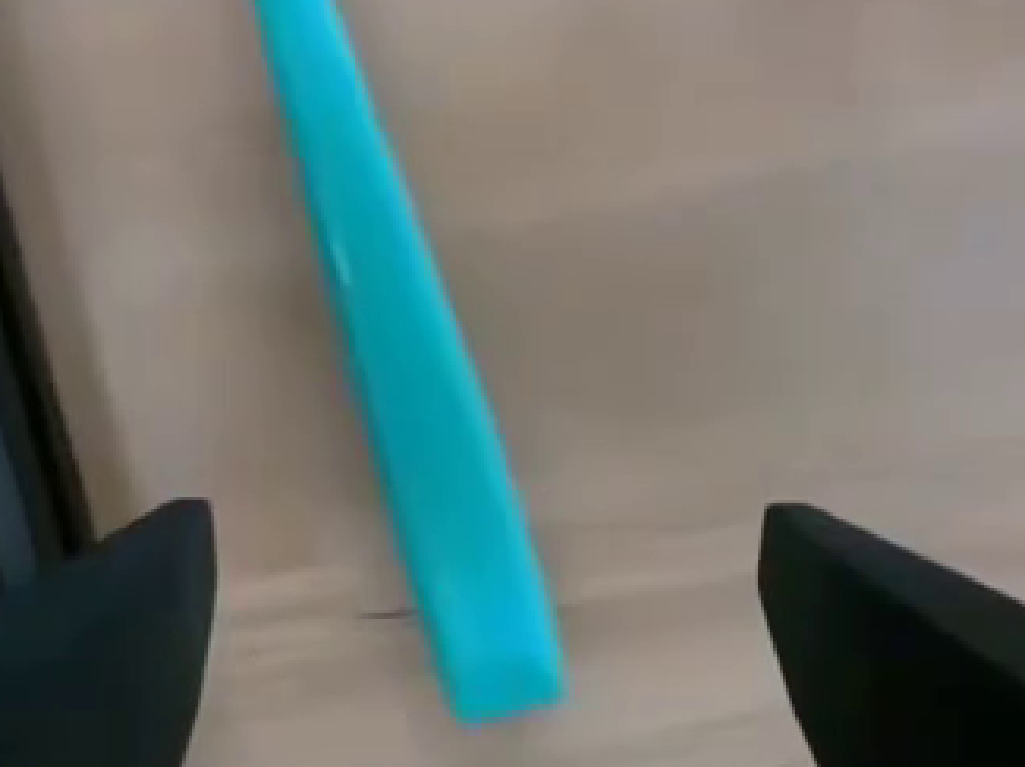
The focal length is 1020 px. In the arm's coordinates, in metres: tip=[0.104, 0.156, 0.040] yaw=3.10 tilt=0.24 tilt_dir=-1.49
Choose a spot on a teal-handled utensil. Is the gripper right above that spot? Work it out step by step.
Teal-handled utensil: pixel (400, 419)
Spot straight below the gripper: (491, 483)
Gap right in the image ≈ -0.012 m
Gap up in the image ≈ 0.009 m
Image right, in the arm's axes = (cos(yaw), sin(yaw)) = (cos(3.10), sin(3.10)) = (-0.999, 0.042)
Image up, in the arm's axes = (-sin(yaw), cos(yaw)) = (-0.042, -0.999)
Move = gap right × image right + gap up × image up = -0.012 × (-0.999, 0.042) + 0.009 × (-0.042, -0.999) = (0.012, -0.009) m
Target = tip + move = (0.104, 0.156) + (0.012, -0.009) = (0.116, 0.147) m
Distance to move = √(0.012² + (-0.009)²) = 0.015 m
Lined up (within 0.02 m)? 0.015 < 0.02, so yes
